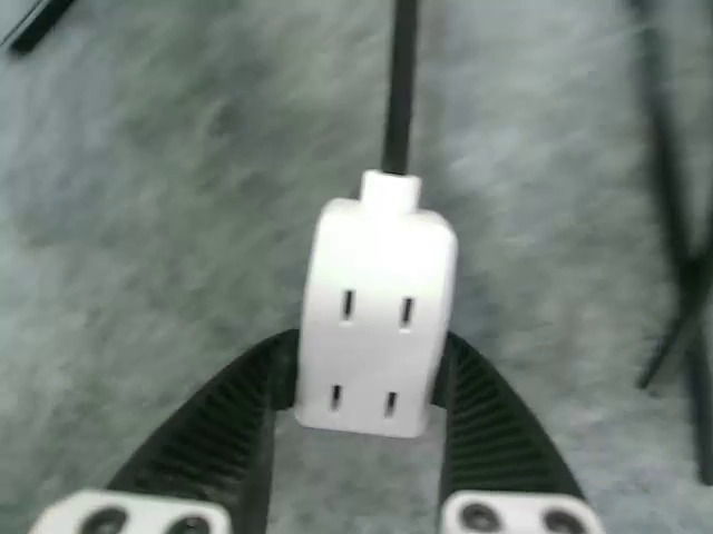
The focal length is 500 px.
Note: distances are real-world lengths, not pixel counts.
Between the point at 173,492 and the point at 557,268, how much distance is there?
10.6 centimetres

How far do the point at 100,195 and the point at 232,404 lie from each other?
0.251 ft

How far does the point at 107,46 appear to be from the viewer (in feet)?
0.443

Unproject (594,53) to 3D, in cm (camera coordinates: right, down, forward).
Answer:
(6.0, -5.2, 12.6)

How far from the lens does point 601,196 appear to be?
131mm

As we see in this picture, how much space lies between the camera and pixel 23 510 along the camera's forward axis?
15.7 centimetres

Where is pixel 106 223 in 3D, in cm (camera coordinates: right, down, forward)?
(-6.8, -1.1, 14.1)

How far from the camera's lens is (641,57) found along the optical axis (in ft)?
0.411

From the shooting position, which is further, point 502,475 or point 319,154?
point 319,154

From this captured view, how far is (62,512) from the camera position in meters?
0.071

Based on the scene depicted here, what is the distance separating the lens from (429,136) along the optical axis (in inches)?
5.19

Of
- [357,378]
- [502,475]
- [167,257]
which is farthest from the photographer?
[167,257]

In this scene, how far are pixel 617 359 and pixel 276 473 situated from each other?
10.1cm

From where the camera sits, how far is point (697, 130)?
12.5 centimetres

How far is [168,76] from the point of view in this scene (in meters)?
0.135

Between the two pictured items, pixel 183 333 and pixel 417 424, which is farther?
pixel 183 333

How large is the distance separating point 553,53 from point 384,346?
8.4 centimetres

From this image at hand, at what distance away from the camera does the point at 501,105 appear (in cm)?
13.0

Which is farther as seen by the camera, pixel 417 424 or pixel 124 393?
pixel 124 393

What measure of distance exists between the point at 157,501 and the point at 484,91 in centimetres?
11.4

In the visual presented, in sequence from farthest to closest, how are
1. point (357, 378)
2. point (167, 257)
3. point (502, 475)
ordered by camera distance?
point (167, 257), point (357, 378), point (502, 475)

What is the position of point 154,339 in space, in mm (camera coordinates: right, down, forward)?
(-56, 22, 145)

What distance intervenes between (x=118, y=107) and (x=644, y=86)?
0.136 meters
